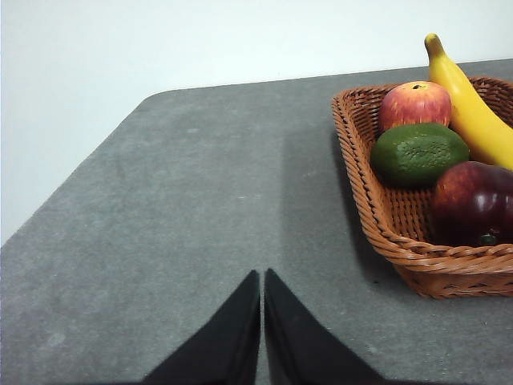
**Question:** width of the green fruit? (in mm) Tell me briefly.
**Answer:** Roughly 56 mm.

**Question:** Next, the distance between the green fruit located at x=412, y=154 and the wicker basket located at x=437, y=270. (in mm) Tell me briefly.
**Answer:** The distance is about 139 mm.

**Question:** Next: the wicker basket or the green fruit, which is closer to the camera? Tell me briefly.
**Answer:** Going with the wicker basket.

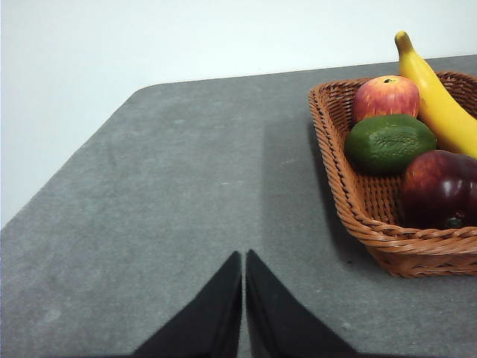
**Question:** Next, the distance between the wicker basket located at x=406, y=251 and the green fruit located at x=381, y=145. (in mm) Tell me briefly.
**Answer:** The distance is about 137 mm.

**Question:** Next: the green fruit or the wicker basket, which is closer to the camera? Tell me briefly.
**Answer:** Going with the wicker basket.

